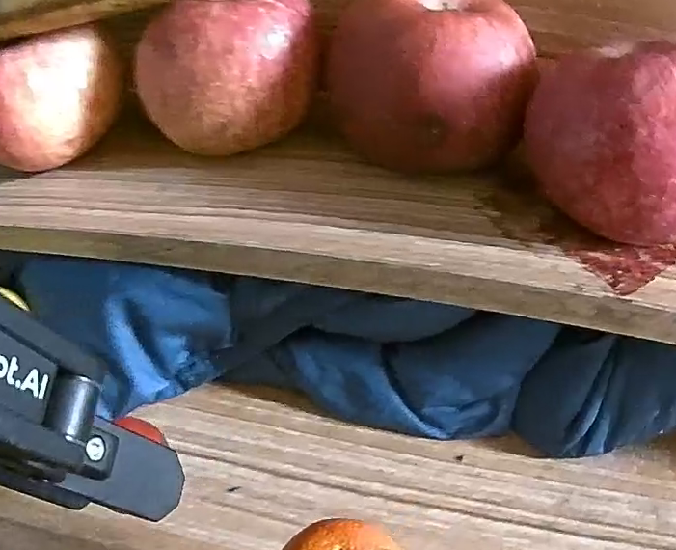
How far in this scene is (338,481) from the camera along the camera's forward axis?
0.708ft

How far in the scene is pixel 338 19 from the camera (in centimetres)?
22.4

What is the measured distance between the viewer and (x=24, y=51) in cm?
22.5

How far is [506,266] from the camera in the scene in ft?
0.628

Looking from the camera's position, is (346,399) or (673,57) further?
(346,399)

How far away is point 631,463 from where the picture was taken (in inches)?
8.36

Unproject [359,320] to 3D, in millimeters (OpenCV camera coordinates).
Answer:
(6, 14, 217)

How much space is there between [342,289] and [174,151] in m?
0.091

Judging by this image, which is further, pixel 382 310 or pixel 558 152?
pixel 382 310

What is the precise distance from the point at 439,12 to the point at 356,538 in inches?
5.86

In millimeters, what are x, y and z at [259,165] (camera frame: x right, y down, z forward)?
(-26, -37, 242)

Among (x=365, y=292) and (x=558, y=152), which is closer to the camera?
(x=558, y=152)

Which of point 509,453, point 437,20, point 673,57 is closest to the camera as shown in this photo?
point 673,57

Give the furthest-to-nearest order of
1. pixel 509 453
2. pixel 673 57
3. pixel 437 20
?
pixel 509 453
pixel 437 20
pixel 673 57

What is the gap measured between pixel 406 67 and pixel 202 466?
0.455 ft

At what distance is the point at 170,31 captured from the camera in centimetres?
21.8

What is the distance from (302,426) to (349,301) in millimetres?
49

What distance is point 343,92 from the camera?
22.0cm

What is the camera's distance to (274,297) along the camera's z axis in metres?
0.221

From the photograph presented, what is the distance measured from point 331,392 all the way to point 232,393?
0.039 m

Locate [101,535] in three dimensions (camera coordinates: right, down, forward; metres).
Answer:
(-0.074, 0.078, 0.205)

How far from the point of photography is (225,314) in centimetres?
23.1

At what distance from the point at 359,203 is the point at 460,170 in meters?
0.033
